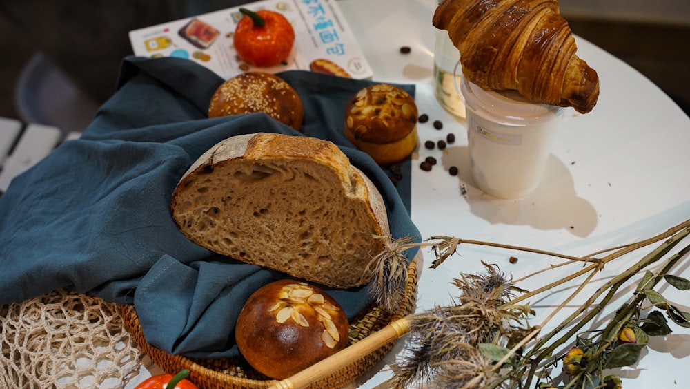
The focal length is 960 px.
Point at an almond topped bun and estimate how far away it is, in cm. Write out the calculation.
Location: (290, 328)
Edge pixels: (236, 339), (346, 317)
Span in the image = sqrt((346 - 236)**2 + (339 - 317)**2) = 112 px
Actual span ~ 9.8 cm
Depth = focal length * actual span / span in the image = 960 * 9.8 / 112 = 84.0 cm
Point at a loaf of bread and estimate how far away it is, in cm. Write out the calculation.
Location: (283, 208)
Edge pixels: (179, 181), (386, 235)
Span in the image = sqrt((386 - 179)**2 + (235 - 181)**2) = 214 px
Actual span ~ 19.6 cm
Depth = focal length * actual span / span in the image = 960 * 19.6 / 214 = 87.9 cm
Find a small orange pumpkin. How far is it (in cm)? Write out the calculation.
Location: (263, 38)
Edge pixels: (234, 30), (292, 45)
Span in the image = sqrt((292 - 234)**2 + (45 - 30)**2) = 60 px
Actual span ~ 7.0 cm
Depth = focal length * actual span / span in the image = 960 * 7.0 / 60 = 112.0 cm
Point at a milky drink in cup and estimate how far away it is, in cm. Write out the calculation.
Location: (507, 139)
Edge pixels: (493, 91), (524, 196)
Span in the image = sqrt((524 - 493)**2 + (196 - 91)**2) = 109 px
Actual span ~ 10.7 cm
Depth = focal length * actual span / span in the image = 960 * 10.7 / 109 = 94.2 cm
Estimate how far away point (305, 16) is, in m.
1.210
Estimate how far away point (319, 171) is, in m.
0.851
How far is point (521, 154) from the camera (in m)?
0.950
